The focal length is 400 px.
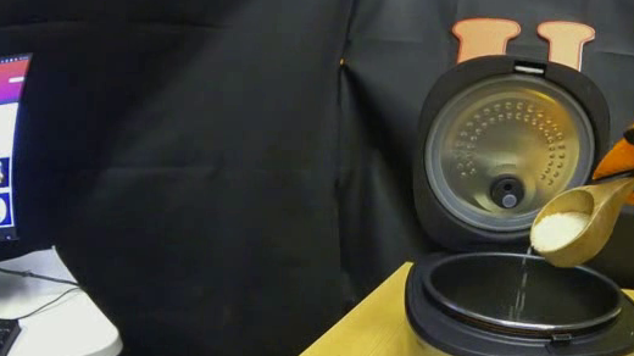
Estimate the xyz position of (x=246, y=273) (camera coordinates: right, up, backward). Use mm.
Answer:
(-174, -238, -870)

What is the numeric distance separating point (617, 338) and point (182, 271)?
2.687 feet

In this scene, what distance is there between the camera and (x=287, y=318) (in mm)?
905

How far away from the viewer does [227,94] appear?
838 mm

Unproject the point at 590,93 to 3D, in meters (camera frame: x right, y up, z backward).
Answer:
(0.260, 0.107, -0.307)

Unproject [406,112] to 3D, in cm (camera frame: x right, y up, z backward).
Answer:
(19.0, 16.5, -83.0)

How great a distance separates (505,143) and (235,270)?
683mm

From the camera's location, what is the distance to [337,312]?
3.132ft

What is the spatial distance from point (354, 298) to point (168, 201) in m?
0.527

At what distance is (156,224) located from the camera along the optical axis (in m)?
0.790

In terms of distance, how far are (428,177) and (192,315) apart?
695 millimetres

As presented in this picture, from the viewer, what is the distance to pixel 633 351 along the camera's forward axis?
0.548ft

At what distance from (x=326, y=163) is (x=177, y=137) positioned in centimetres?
36.4

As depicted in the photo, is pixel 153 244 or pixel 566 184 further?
pixel 153 244

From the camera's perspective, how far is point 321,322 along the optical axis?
93.8cm

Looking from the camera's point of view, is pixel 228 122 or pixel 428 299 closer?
pixel 428 299

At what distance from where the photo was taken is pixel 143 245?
0.776 meters

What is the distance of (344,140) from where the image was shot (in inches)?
36.91

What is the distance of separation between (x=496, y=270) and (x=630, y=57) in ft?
1.954

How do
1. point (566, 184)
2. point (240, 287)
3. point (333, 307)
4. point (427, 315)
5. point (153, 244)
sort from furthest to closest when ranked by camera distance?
point (333, 307) → point (240, 287) → point (153, 244) → point (566, 184) → point (427, 315)

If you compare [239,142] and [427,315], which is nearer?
[427,315]

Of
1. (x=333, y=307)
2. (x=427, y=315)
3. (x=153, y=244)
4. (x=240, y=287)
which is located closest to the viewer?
(x=427, y=315)

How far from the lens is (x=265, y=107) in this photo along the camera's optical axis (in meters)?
0.873
